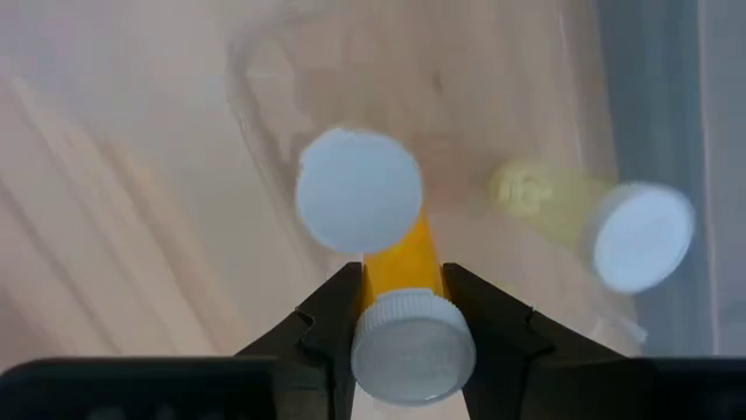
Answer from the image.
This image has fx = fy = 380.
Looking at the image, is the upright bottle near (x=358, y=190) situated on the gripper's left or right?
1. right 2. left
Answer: 2
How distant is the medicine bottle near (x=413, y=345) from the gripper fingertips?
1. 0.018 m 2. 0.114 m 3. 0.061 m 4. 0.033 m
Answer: 4
